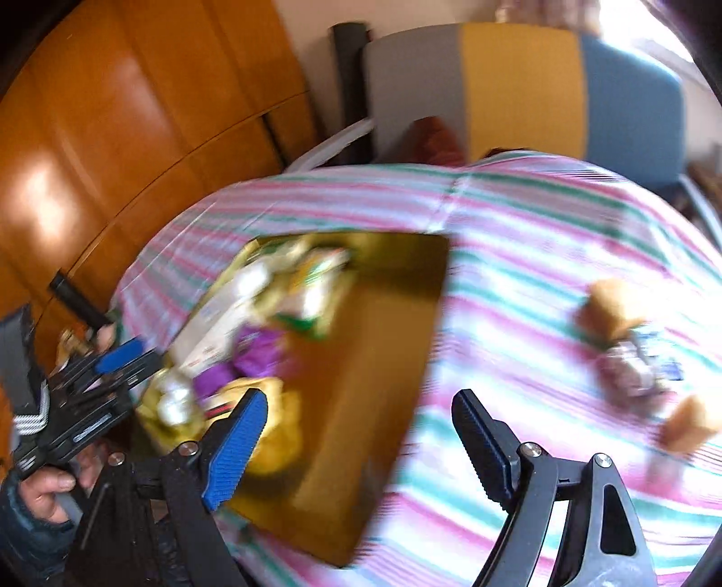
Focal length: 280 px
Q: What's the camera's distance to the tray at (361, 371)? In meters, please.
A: 0.246 meters
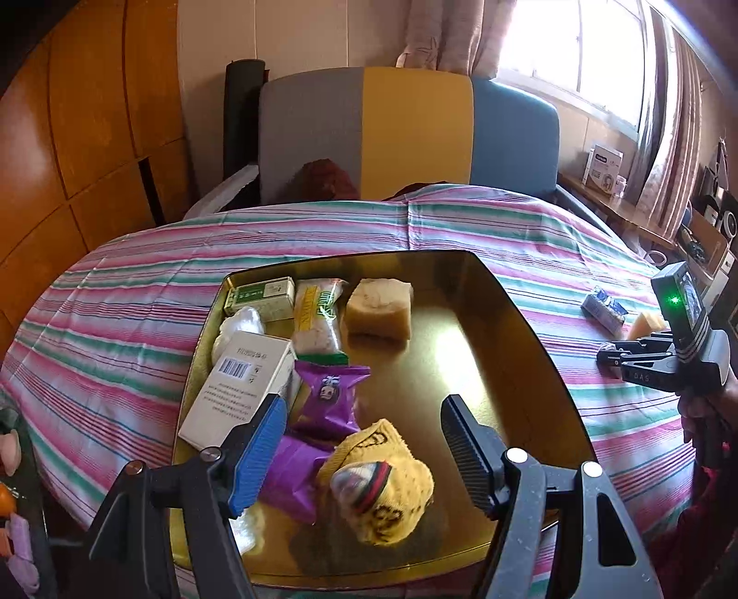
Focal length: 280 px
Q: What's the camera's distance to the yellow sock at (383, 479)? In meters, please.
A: 0.138 meters
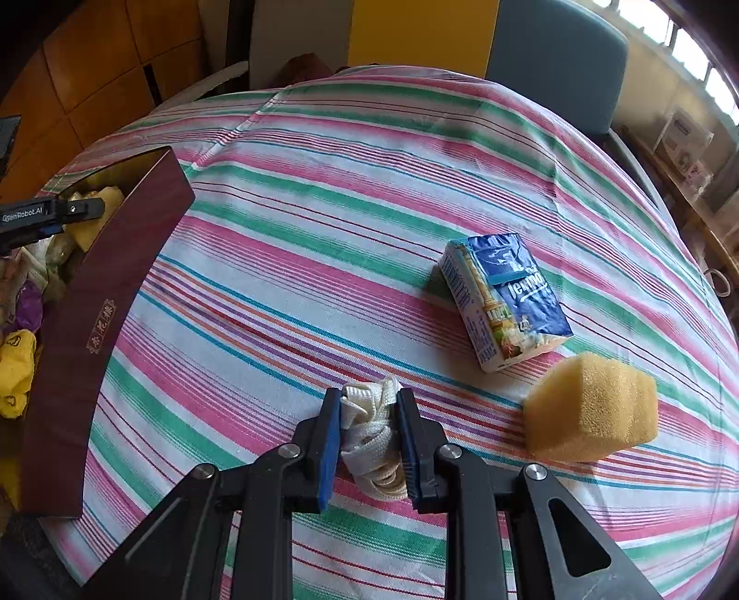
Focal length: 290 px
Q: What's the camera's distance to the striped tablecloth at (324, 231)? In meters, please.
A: 0.177 meters
